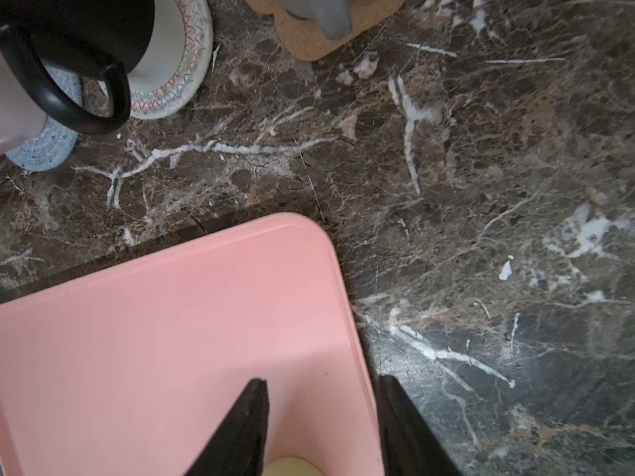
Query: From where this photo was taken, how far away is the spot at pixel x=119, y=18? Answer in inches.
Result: Close to 6.0in.
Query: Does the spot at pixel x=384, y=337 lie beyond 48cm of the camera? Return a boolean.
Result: False
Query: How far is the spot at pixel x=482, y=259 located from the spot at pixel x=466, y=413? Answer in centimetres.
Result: About 9.6cm, straight-line.
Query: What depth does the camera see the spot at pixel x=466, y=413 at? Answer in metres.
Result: Estimated at 0.187m.
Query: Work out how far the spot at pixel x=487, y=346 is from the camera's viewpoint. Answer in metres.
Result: Close to 0.180m.
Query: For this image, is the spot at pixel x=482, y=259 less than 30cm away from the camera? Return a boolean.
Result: True
